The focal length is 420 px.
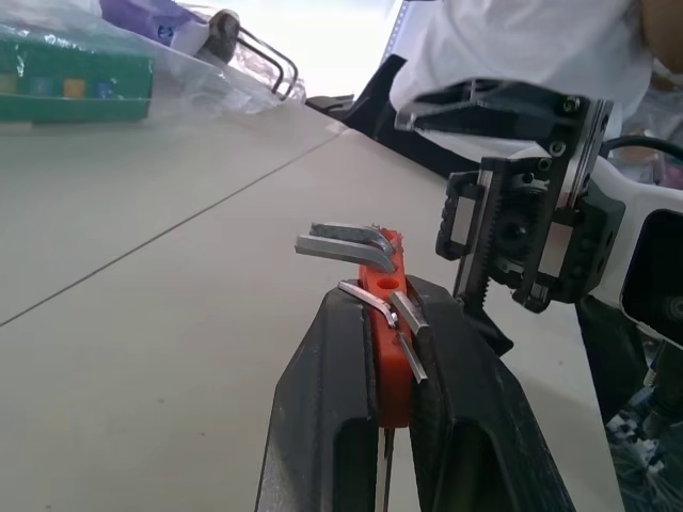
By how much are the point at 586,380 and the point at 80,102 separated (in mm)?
545

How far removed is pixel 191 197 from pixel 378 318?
34.0 centimetres

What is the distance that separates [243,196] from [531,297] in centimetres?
31.4

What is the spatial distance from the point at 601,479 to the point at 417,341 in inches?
12.45

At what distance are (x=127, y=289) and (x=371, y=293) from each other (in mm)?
232

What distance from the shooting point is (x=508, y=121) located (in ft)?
0.46

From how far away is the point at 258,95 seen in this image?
59.6 centimetres

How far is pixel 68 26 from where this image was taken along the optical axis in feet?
1.30

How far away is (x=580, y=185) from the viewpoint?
5.73 inches

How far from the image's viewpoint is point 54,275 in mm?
255

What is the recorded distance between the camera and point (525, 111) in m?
0.14

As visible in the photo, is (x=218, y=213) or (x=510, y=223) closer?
(x=510, y=223)

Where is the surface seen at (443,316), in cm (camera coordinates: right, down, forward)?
(1.8, 1.0, 7.5)

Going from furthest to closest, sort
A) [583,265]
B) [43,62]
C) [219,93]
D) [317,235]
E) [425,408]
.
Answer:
[219,93] > [43,62] > [583,265] > [317,235] > [425,408]

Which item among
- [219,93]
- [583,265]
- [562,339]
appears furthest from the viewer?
[219,93]

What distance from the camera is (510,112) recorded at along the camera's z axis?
138 millimetres

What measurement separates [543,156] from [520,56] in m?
0.58

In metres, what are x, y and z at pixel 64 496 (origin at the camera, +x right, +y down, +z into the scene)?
(-0.114, 0.098, 0.172)

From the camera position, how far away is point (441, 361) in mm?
65

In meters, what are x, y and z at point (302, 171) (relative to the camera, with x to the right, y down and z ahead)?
(-0.049, -0.109, 0.525)

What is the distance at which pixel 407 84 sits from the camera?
0.73 metres

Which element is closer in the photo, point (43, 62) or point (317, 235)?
point (317, 235)

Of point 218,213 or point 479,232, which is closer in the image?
point 479,232
